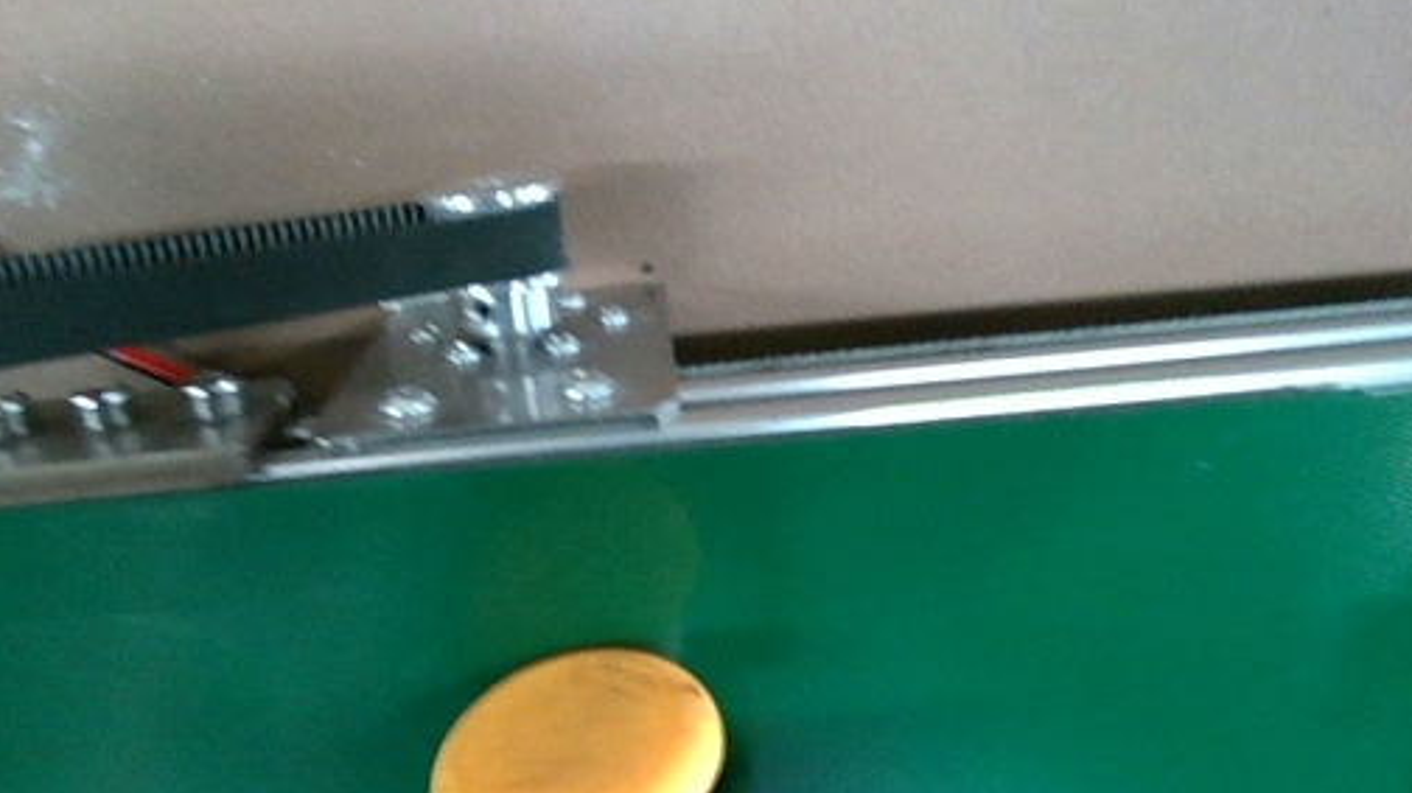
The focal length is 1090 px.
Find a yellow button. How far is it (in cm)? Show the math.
Position in the image: (592, 752)
Opposite edges: (431, 782), (720, 746)
Apparent size = sqrt((720 - 431)^2 + (782 - 746)^2) = 291 px
True size: about 4.1 cm
Distance = focal length * true size / apparent size = 1090 * 4.1 / 291 = 15.4 cm
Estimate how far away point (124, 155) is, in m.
0.184
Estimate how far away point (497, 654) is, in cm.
15.5
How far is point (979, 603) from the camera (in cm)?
15.5
